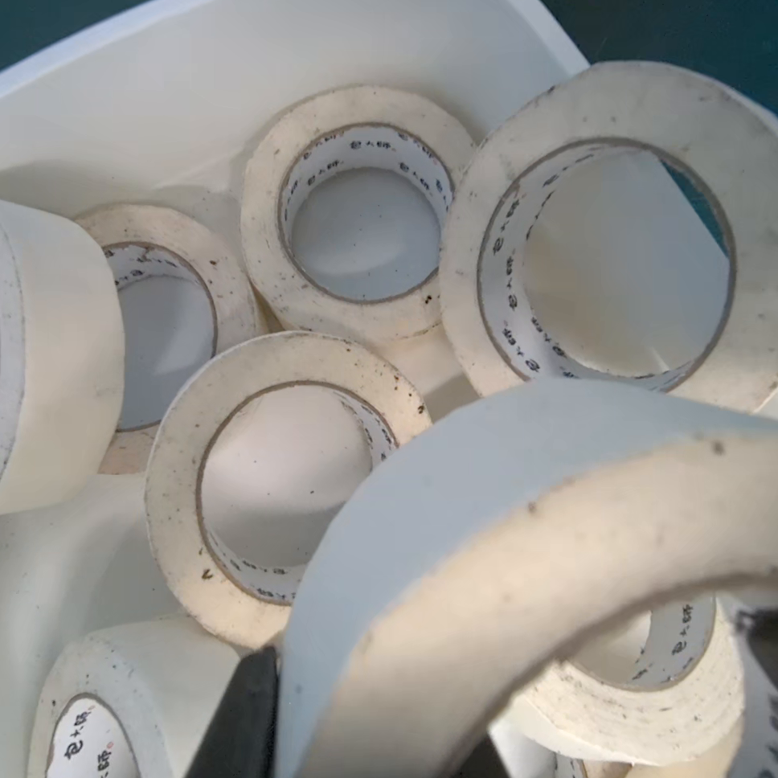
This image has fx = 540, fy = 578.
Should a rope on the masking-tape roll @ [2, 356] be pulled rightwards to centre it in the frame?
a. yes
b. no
a

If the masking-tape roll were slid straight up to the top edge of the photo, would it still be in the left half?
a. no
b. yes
b

